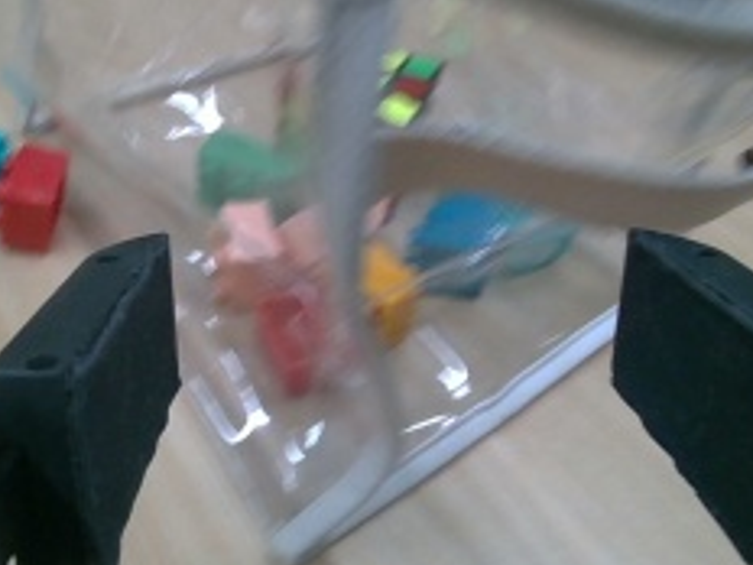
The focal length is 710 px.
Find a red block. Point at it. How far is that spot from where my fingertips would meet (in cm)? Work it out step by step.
Where the fingertips would meet: pixel (392, 269), depth ≈ 11.2 cm
Red block: pixel (30, 189), depth ≈ 27.4 cm
Ahead = object depth - fingertip depth = 27.4 - 11.2 = 16.2 cm
Right of the fingertips ≈ -12.8 cm
Down from the fingertips ≈ -2.1 cm
Total distance = √(ahead² + right² + down²) = √(16.2² + (-12.8)² + (-2.1)²) = 20.8 cm
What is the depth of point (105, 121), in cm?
35.7
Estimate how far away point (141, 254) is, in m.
0.09
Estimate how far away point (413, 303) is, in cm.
29.7
